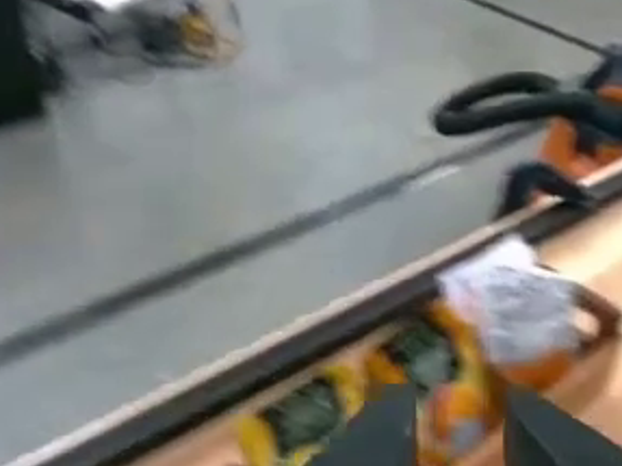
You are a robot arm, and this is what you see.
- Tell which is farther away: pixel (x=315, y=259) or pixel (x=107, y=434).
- Pixel (x=315, y=259) is further away.
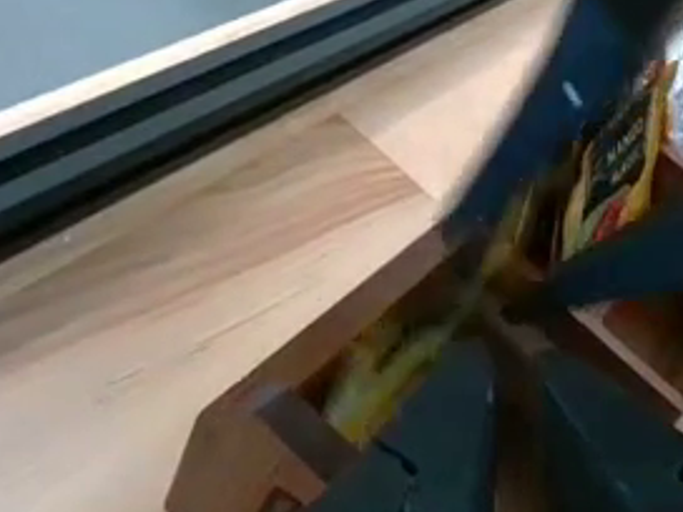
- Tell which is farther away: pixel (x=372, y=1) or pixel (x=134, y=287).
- Pixel (x=372, y=1) is further away.
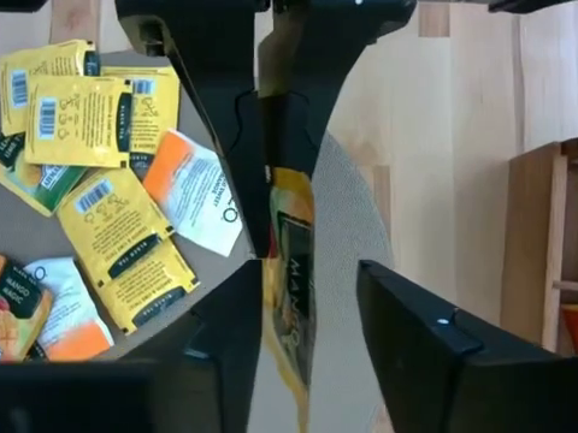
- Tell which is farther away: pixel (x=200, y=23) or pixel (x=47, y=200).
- Pixel (x=47, y=200) is further away.
